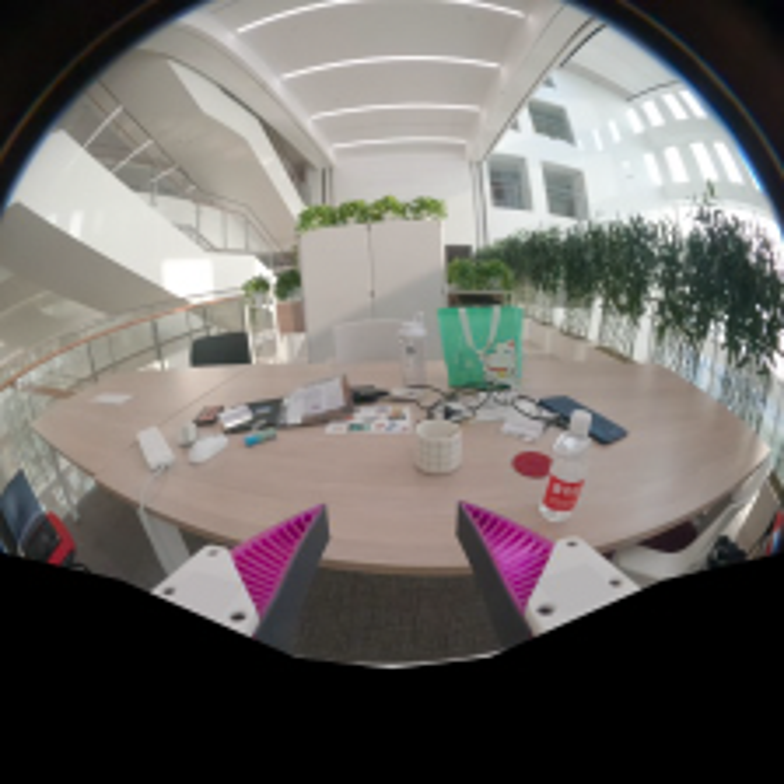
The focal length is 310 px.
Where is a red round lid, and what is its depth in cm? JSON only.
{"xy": [530, 463], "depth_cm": 55.0}
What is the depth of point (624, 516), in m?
0.361
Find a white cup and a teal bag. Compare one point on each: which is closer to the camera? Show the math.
White cup: pixel (439, 442), depth ≈ 51.9 cm
Teal bag: pixel (484, 348), depth ≈ 87.7 cm
Compare the depths: 51.9 < 87.7
Closer: white cup
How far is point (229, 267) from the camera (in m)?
4.444
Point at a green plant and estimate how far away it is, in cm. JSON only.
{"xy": [288, 288], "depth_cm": 322.5}
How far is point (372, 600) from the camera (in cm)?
114.8
